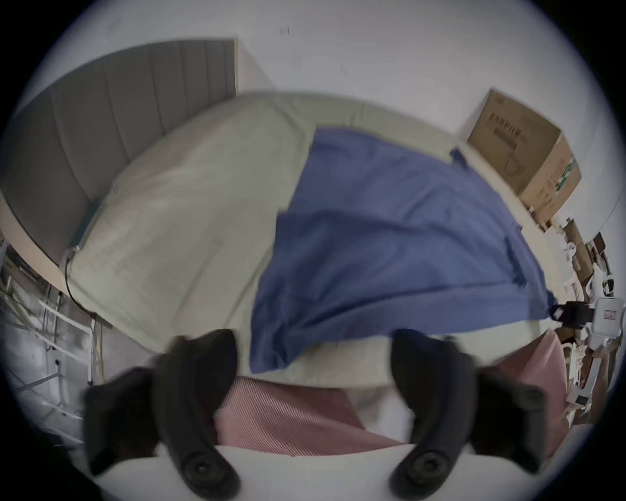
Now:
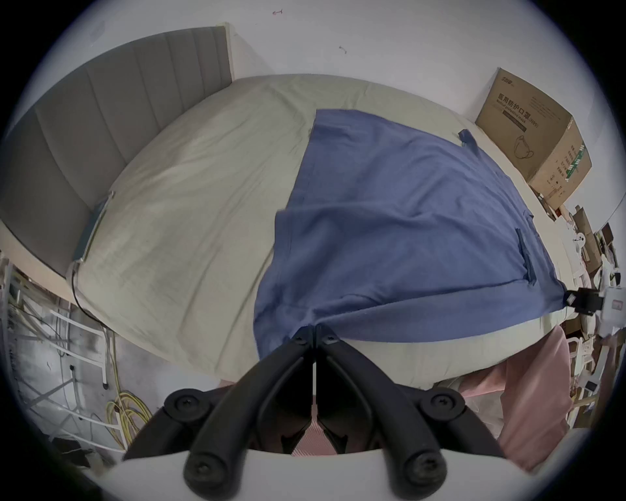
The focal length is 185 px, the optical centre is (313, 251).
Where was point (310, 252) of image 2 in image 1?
[309, 249]
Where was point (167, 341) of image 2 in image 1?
[160, 330]
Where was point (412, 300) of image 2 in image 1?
[407, 297]
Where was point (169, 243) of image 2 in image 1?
[170, 236]
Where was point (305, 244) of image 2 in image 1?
[305, 242]
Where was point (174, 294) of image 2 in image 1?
[171, 284]
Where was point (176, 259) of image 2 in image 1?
[177, 250]
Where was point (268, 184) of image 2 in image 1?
[270, 188]
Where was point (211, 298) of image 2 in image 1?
[210, 289]
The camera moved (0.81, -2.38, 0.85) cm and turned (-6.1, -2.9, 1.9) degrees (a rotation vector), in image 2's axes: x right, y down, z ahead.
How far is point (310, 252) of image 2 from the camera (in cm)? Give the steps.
Match in image 1: (309, 249)
Lens distortion: small
Corrected for the turn = (309, 249) rotated by (6.1, 2.9, -1.9) degrees = (318, 229)
Disparity in y = 229 − 252 = -23 px
Pixels from centre = 229 − 251 = -22 px
Depth = (focal length × move down − pixels from centre × move ahead) ÷ disparity = (185 × (-2.38) − (-22) × 0.85) ÷ (-23) = (-440.3 − (-18.7)) ÷ (-23) = -421.6 ÷ (-23) = 18.3 cm
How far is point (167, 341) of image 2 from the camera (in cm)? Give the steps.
Match in image 1: (160, 330)
Lens distortion: too large to triangulate
Estimated depth ≈ 13.4 cm
